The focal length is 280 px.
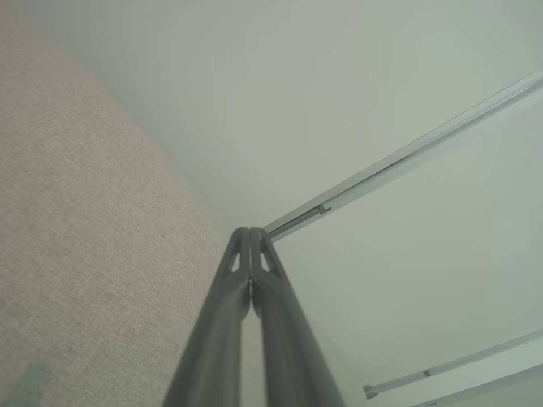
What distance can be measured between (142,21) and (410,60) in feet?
1.898

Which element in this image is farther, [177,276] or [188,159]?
[188,159]

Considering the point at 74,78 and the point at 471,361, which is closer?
the point at 74,78

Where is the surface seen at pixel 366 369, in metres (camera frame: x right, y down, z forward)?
(0.423, 0.735, 1.206)

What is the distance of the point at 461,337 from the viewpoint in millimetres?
1129

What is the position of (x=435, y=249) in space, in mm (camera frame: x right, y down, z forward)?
(530, 147, 910)

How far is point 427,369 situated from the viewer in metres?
1.222

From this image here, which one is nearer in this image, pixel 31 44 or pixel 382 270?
pixel 31 44

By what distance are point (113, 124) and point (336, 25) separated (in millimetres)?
499

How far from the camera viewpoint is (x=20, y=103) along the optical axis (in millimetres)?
222

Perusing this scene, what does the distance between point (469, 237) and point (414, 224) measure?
19.7 cm

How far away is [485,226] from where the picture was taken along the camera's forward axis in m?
0.874

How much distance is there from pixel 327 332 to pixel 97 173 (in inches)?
41.58

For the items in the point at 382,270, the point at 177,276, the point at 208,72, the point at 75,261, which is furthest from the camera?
the point at 382,270

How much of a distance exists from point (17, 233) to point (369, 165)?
29.03 inches

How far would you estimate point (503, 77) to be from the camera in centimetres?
66.4

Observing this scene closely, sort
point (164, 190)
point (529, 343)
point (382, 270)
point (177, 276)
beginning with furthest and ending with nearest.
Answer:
point (529, 343), point (382, 270), point (164, 190), point (177, 276)

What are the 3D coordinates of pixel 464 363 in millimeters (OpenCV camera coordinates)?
(832, 693, 1179)

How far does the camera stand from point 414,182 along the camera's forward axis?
31.37 inches

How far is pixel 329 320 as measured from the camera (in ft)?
3.444

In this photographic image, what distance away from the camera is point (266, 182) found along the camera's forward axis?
752mm

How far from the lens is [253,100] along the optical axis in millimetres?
648

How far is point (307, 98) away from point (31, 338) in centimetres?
64.7
